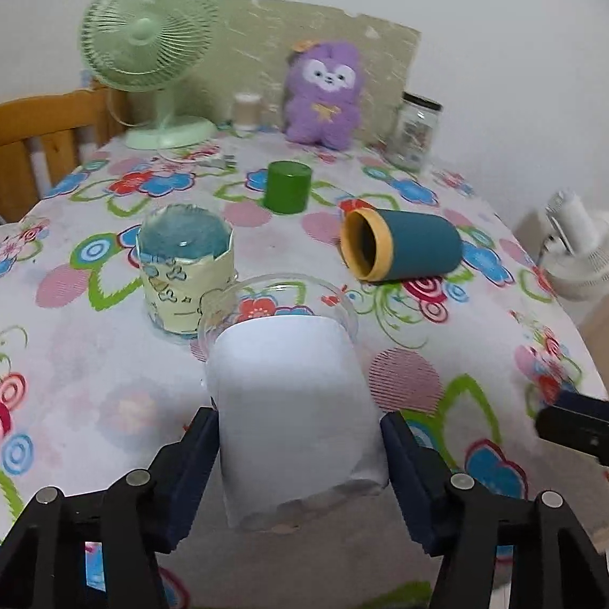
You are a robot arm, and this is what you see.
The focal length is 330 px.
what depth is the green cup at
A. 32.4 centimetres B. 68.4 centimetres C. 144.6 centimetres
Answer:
A
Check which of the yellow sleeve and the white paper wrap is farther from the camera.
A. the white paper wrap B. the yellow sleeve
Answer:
B
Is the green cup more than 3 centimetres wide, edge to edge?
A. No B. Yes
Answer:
B
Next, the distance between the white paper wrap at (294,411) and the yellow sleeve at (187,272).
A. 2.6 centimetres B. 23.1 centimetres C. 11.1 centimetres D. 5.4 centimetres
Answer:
C
